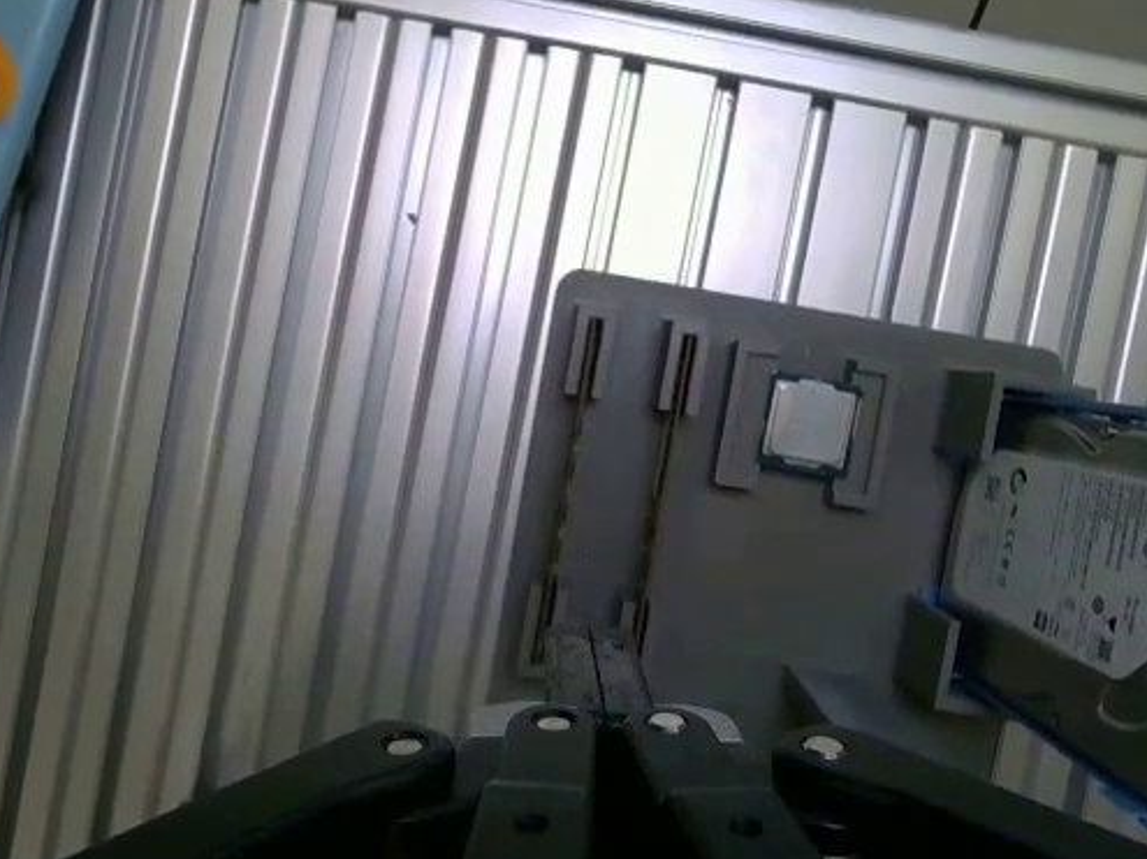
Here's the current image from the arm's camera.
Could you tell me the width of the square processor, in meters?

Approximately 0.033 m

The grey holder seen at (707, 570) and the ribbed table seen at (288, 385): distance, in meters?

Approximately 0.186 m

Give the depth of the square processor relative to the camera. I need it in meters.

Approximately 0.355 m

